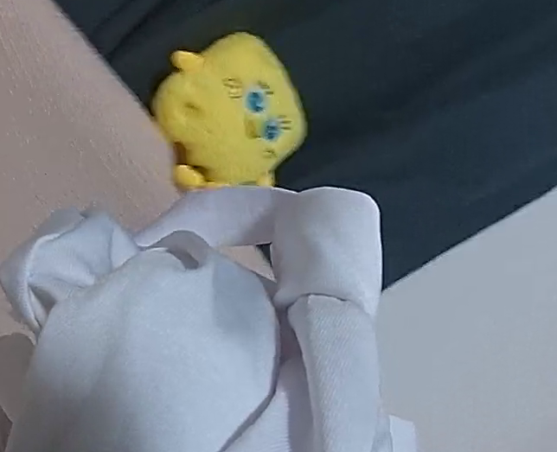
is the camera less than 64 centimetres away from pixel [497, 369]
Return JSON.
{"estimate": false}
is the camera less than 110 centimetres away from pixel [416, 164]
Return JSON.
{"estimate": true}
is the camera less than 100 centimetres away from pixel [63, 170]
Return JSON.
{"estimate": true}
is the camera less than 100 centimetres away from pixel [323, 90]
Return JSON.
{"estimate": true}
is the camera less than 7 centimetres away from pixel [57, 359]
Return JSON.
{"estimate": false}
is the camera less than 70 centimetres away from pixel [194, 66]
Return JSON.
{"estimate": true}
